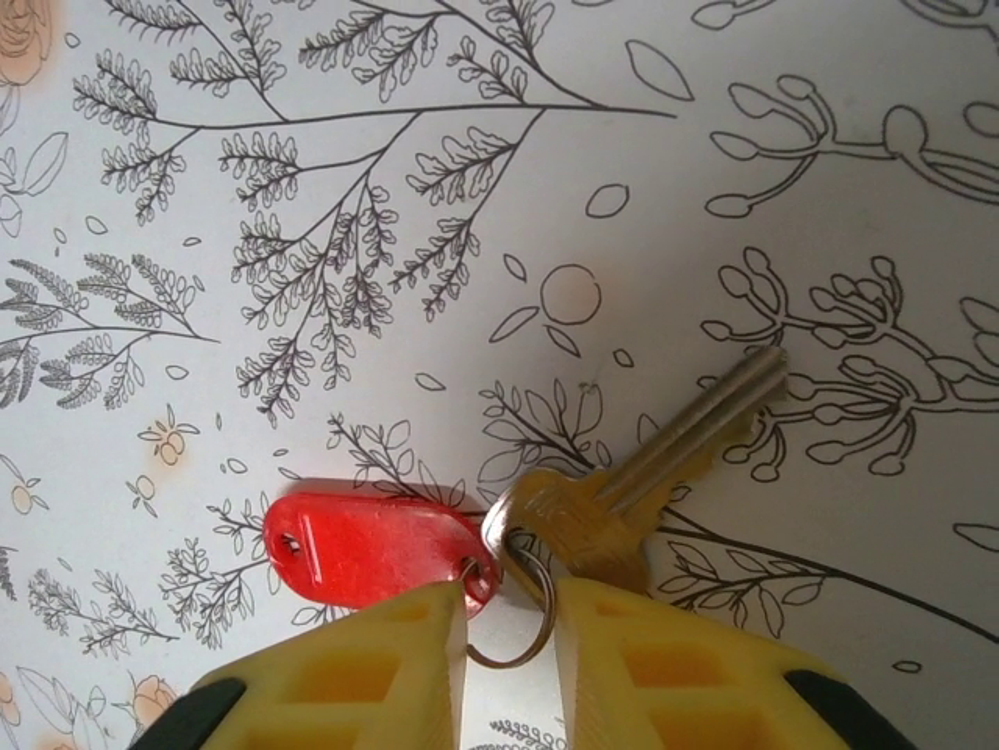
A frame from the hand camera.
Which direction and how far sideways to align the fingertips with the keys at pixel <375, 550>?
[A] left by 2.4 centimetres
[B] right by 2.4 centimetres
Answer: A
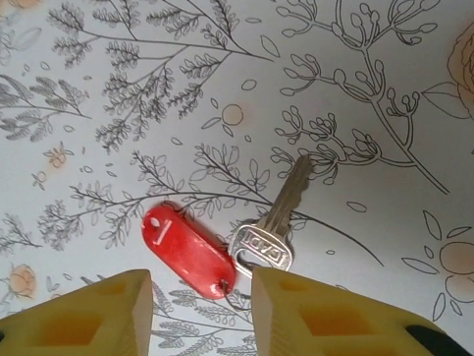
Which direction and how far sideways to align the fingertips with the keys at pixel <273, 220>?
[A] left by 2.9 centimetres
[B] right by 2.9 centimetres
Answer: B
